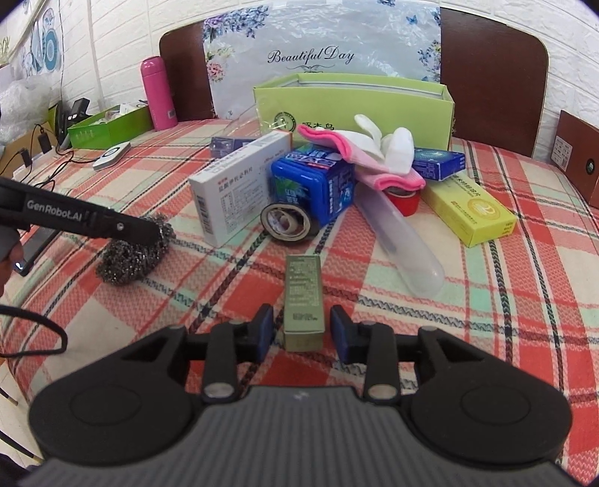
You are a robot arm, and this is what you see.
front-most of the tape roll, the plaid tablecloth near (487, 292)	the plaid tablecloth
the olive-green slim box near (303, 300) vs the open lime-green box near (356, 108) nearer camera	the olive-green slim box
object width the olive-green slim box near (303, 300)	0.8 inches
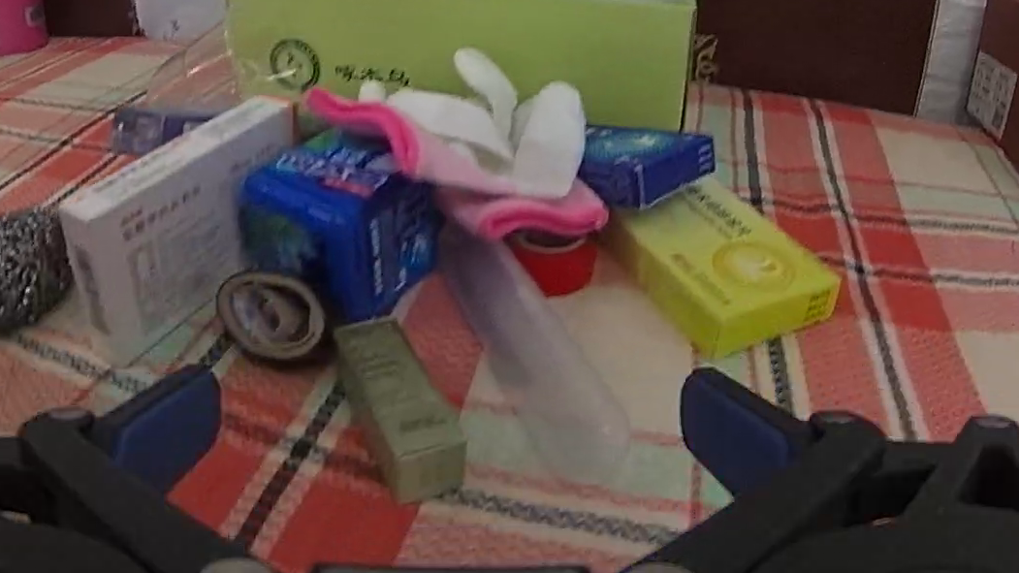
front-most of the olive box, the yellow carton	the olive box
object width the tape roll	1.2 inches
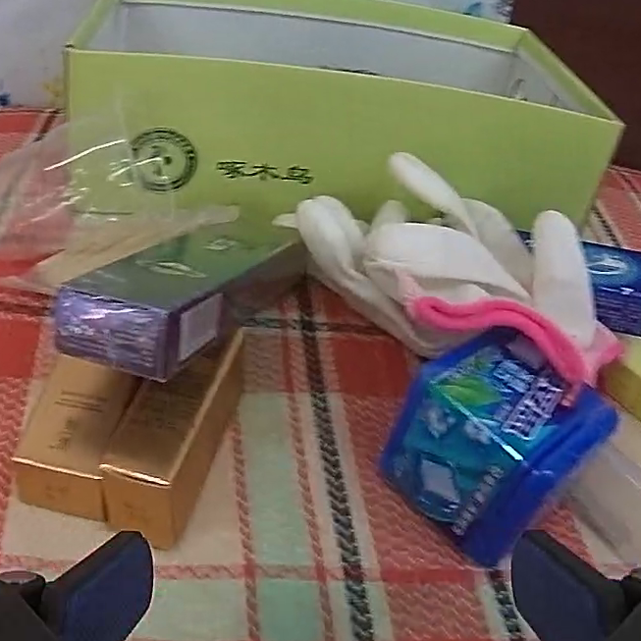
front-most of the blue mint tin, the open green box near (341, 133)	the blue mint tin
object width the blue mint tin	2.3 inches
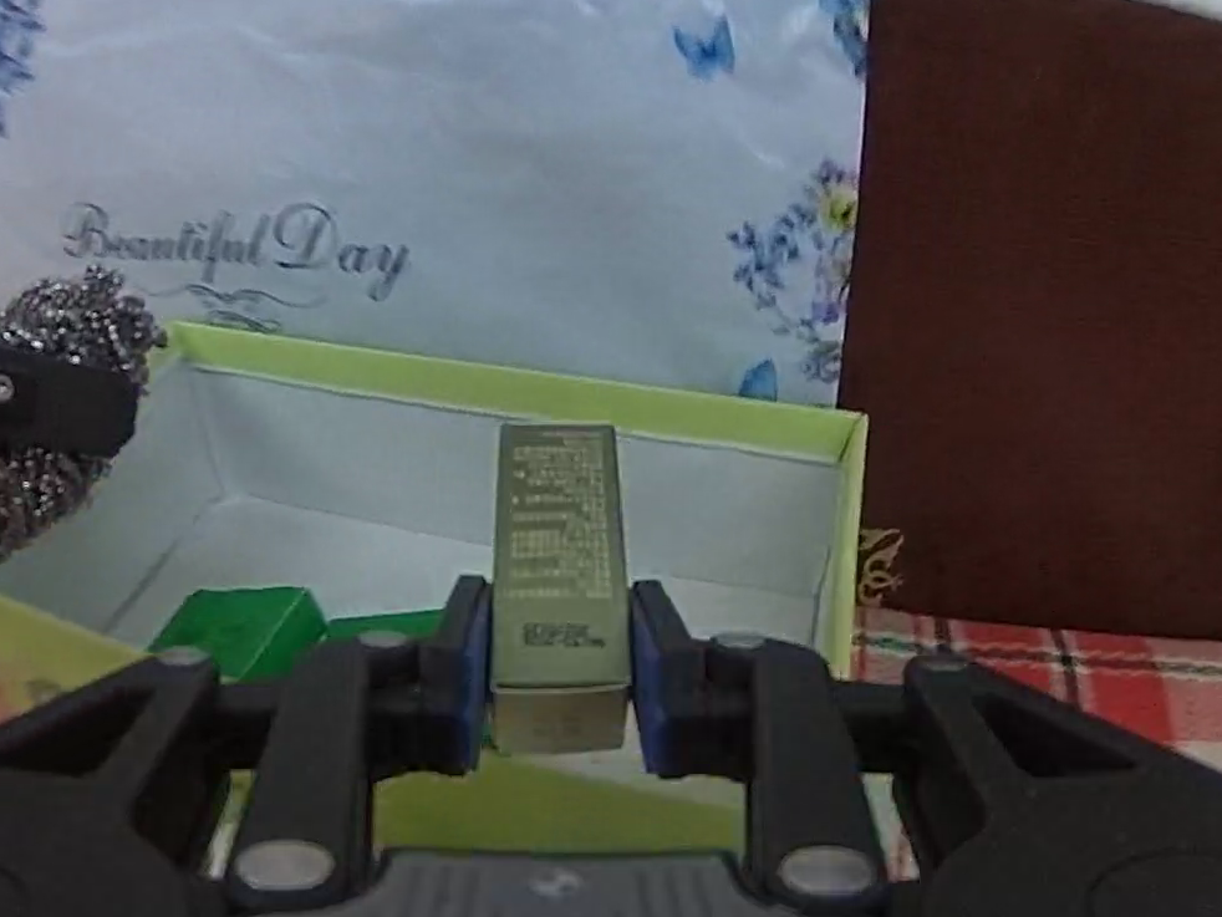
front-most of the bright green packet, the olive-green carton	the olive-green carton
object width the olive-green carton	0.8 inches
